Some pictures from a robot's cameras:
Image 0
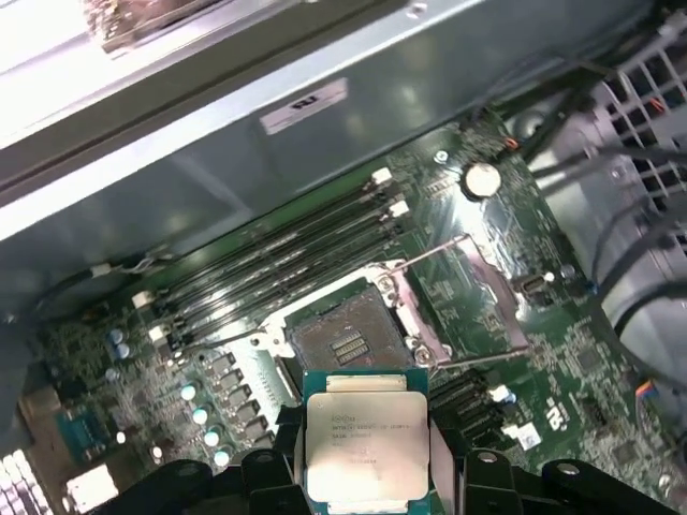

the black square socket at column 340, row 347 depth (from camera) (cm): 24.5
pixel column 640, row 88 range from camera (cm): 23.0
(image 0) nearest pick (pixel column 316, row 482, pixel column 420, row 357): pixel column 316, row 482
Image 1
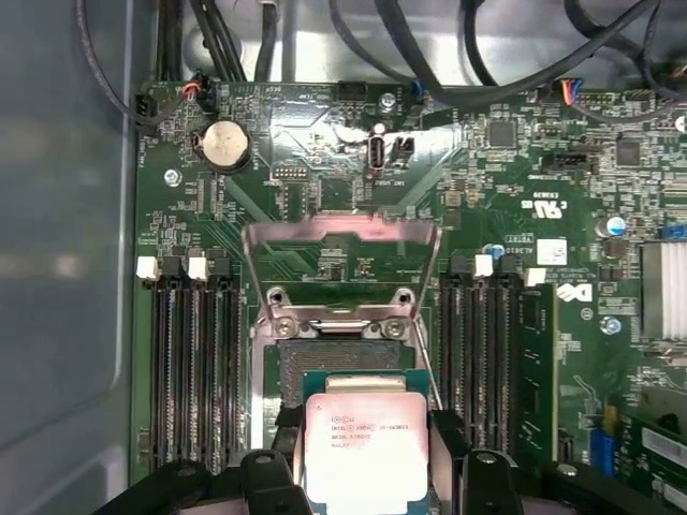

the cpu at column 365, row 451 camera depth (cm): 13.9
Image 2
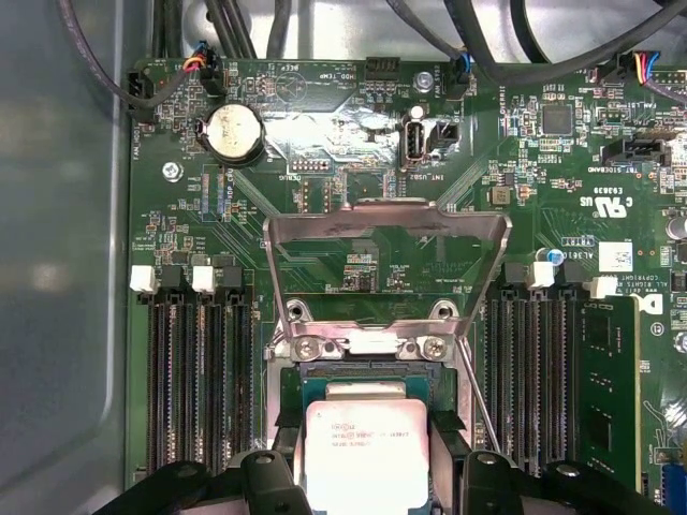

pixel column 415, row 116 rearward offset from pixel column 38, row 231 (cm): 3.4
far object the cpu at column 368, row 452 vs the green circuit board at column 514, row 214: green circuit board
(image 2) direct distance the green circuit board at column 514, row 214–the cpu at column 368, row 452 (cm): 10.2
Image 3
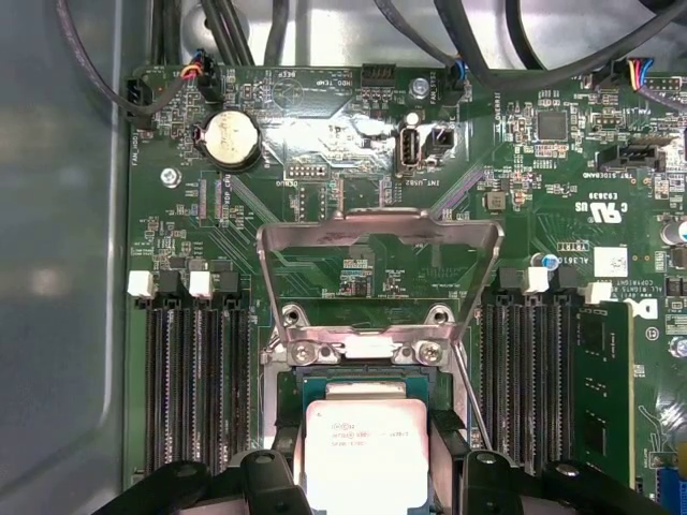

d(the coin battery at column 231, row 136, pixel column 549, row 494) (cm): 14.7
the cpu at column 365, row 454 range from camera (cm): 14.1
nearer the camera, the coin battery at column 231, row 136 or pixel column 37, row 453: pixel column 37, row 453
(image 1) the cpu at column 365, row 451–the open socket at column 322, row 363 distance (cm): 4.9
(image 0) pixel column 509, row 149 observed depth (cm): 24.5
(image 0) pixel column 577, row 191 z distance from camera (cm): 26.7
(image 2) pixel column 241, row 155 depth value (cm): 15.6
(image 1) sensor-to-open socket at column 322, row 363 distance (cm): 18.1
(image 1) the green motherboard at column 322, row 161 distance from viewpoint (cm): 19.1
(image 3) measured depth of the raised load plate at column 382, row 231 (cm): 16.2
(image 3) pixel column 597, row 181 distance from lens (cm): 16.5
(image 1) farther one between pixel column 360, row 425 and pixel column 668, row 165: pixel column 668, row 165
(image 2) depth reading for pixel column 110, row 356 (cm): 15.2
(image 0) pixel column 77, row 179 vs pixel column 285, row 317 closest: pixel column 77, row 179
